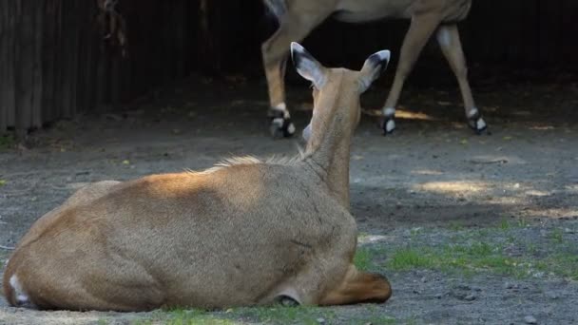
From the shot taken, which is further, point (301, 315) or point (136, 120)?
point (136, 120)

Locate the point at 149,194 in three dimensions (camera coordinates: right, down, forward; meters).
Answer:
(-0.67, 0.15, 12.70)

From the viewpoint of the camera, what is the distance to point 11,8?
2741 centimetres

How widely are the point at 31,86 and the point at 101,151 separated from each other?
1.84 m

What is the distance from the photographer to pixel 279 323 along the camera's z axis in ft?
39.0

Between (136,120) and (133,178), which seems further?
(136,120)

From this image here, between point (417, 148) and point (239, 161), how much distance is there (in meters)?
12.9

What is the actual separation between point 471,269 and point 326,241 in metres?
2.33

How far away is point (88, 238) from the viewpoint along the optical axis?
12273 mm

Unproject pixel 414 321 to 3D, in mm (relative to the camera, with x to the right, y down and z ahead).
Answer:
(580, 733, 12180)

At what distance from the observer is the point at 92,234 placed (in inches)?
484

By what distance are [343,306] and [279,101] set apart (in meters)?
15.4

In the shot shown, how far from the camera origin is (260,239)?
500 inches

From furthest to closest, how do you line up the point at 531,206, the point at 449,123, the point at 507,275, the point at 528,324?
the point at 449,123, the point at 531,206, the point at 507,275, the point at 528,324

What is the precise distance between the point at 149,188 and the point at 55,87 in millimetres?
16355

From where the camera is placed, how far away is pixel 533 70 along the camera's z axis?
37.2m

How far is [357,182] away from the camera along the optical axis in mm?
22609

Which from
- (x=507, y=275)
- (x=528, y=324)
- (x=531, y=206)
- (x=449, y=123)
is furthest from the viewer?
(x=449, y=123)

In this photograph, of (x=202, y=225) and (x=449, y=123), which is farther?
(x=449, y=123)

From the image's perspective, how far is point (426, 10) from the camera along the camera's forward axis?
94.0ft

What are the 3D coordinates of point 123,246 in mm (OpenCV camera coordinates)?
(-765, 388, 12195)

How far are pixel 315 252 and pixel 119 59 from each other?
748 inches

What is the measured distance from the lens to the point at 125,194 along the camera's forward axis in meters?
12.7
